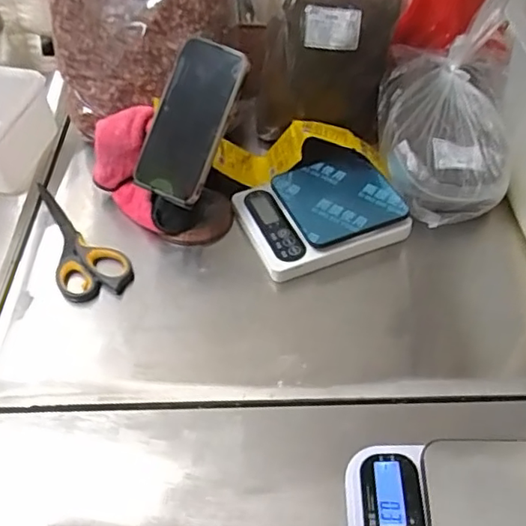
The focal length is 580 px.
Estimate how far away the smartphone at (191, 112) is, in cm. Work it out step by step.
Edges: (221, 44), (162, 198)
Physical span parallel to the image plane ≈ 17.0 cm
Span in the image = sqrt((221 - 162)^2 + (198 - 44)^2) = 165 px
Distance from the camera = focal length * physical span / span in the image = 580 * 17.0 / 165 = 59.8 cm
